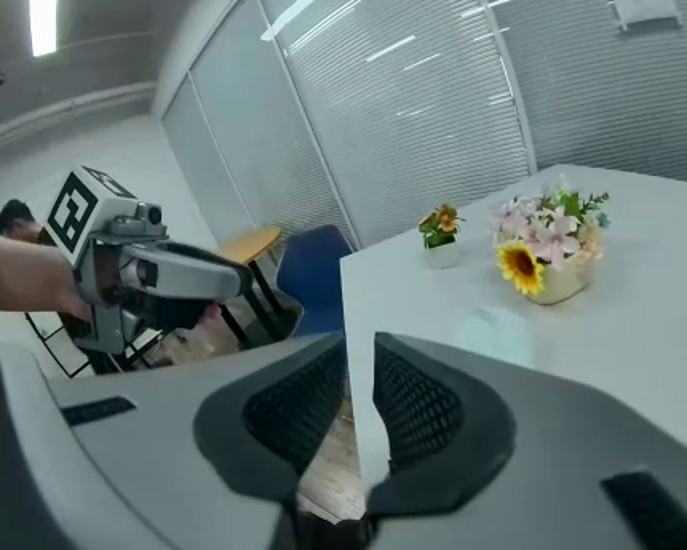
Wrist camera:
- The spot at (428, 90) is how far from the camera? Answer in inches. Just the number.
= 33.3
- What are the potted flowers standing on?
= a white table
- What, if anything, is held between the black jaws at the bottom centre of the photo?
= nothing
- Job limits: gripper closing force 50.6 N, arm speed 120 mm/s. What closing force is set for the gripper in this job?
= 50.6 N
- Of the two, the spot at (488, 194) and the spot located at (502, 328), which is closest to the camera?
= spot located at (502, 328)
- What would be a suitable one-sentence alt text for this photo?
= An open gripper faces a table with two small pots of flowers, while a hand holds another gripper device on the left.
